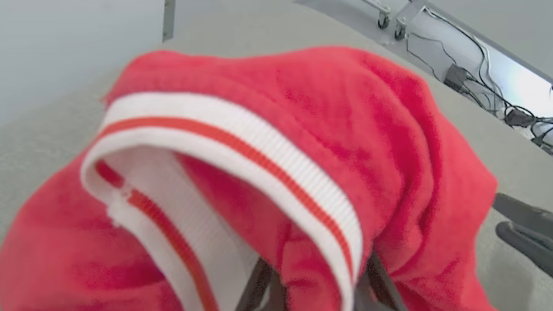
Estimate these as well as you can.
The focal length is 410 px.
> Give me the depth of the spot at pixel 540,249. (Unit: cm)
Somewhere near 23.4cm.
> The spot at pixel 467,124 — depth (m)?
Roughly 0.465m.
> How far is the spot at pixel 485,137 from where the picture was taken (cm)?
Roughly 46.0cm from the viewpoint.
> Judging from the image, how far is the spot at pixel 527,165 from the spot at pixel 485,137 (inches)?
Roughly 2.3in.
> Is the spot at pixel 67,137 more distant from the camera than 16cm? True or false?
true
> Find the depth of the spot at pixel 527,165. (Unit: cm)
44.7cm, roughly.
